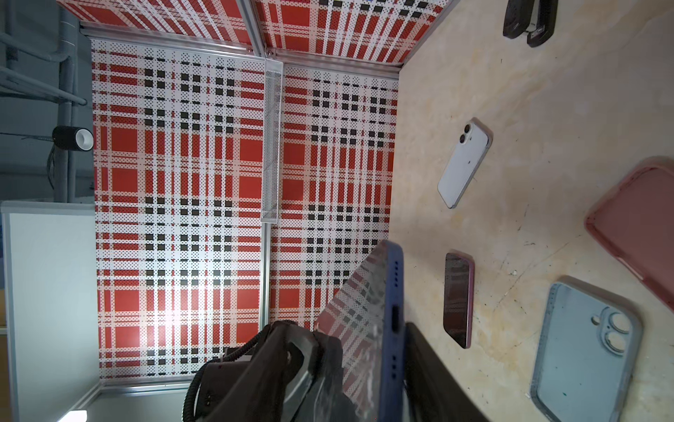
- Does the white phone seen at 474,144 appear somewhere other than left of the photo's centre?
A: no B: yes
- B
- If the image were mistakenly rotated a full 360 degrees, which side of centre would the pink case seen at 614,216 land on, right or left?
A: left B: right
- B
